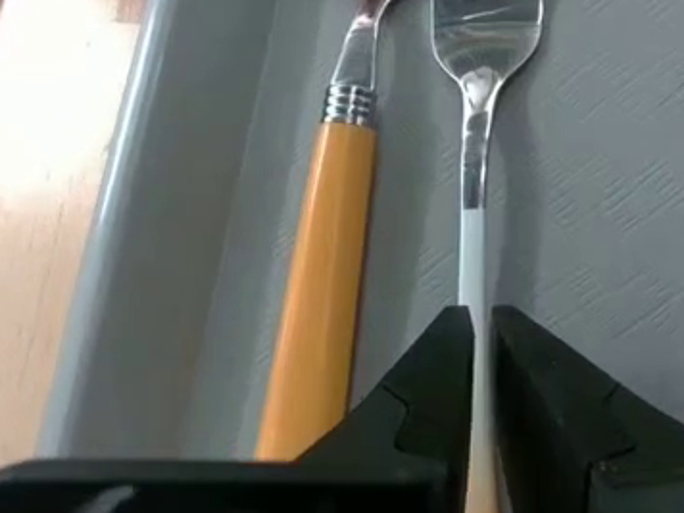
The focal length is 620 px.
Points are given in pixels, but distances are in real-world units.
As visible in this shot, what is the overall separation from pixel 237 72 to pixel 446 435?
0.108m

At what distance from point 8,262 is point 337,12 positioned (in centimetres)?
10.6

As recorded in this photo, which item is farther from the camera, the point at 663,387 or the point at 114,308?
the point at 114,308

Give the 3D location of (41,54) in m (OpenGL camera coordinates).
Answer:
(-0.081, 0.055, -0.178)

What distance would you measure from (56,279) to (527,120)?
12.1 centimetres

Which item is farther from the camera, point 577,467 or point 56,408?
point 56,408

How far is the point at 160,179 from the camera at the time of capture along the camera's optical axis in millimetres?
139

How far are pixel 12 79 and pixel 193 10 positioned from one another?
0.228ft

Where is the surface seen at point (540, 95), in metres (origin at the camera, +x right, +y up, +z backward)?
(0.039, 0.032, -0.117)

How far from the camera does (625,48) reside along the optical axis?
0.365 feet

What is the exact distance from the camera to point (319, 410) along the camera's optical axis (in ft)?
0.375

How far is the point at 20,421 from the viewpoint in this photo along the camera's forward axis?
16.3 centimetres

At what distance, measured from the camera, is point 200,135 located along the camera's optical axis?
0.468 ft

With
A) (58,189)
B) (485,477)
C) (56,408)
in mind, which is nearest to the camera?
(485,477)

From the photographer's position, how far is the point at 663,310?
0.104 meters

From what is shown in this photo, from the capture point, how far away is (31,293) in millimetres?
168

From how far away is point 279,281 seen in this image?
5.36 inches

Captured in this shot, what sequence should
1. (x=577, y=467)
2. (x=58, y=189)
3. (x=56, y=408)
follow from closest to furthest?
(x=577, y=467) < (x=56, y=408) < (x=58, y=189)

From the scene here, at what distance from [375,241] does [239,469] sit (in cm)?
9.2

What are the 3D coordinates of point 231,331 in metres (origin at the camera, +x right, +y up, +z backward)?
(-0.023, -0.016, -0.140)

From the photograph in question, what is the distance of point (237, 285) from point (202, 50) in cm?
5.3

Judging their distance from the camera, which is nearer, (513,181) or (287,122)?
(513,181)

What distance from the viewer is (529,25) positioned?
0.360ft
